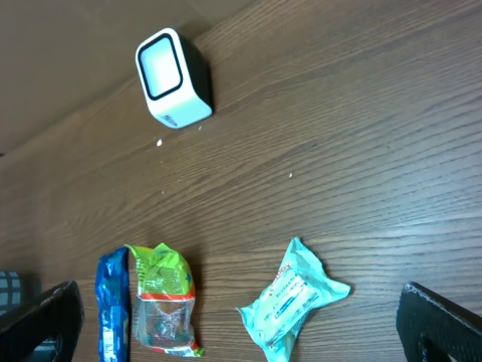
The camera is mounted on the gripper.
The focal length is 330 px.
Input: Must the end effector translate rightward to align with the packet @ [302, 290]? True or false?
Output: True.
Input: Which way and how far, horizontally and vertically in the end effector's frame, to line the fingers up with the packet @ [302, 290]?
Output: Right: 2.6in, down: 6.9in.
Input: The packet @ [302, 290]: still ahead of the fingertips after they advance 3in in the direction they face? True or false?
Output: True.
